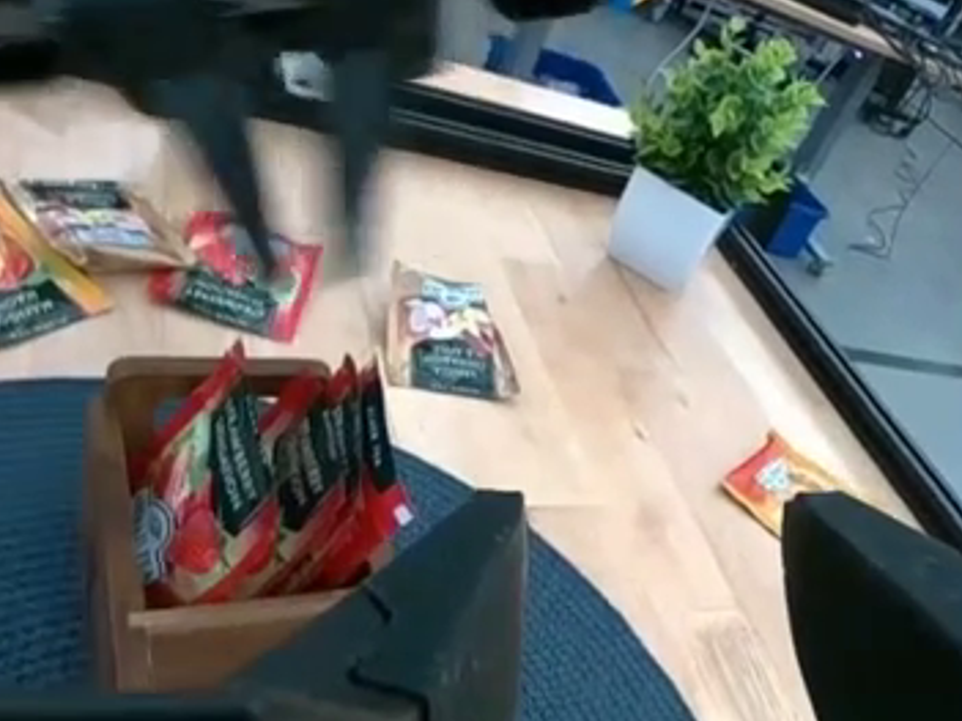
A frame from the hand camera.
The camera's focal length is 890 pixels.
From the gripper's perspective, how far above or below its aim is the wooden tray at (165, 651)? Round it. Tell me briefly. Moving 4 inches down aligns it.
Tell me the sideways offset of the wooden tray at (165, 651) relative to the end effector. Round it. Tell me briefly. Looks like 4 inches left.
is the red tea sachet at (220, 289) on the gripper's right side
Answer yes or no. No
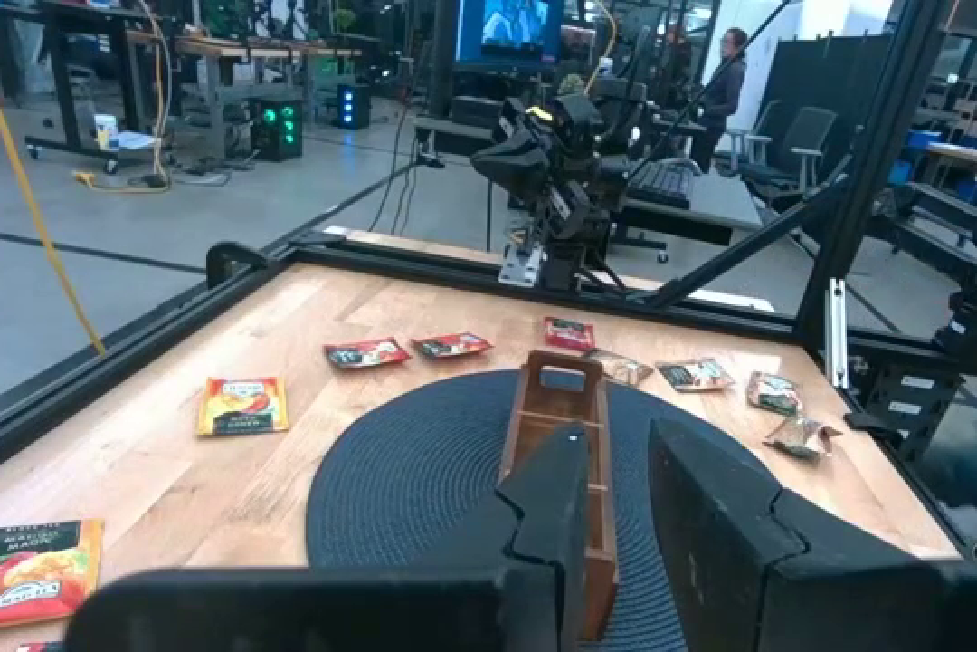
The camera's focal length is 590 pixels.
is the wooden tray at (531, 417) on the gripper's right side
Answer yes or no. No
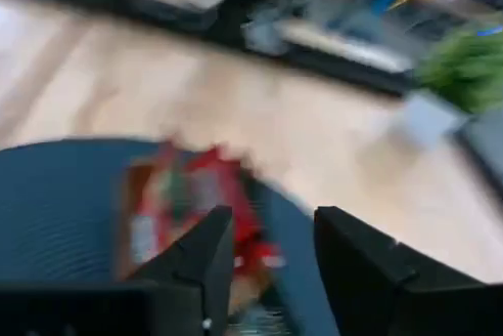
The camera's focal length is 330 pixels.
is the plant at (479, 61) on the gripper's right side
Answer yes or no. Yes
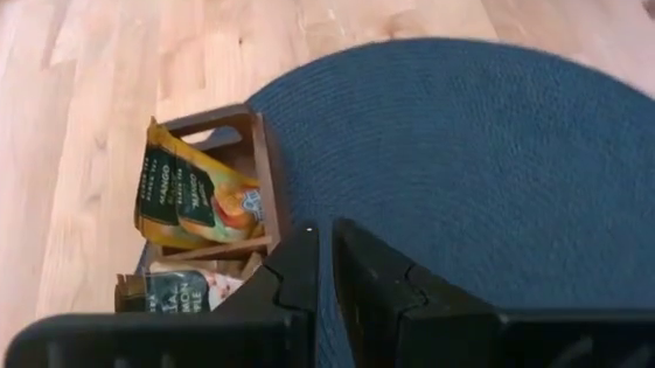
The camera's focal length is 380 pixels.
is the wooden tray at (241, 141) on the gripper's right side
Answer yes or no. No
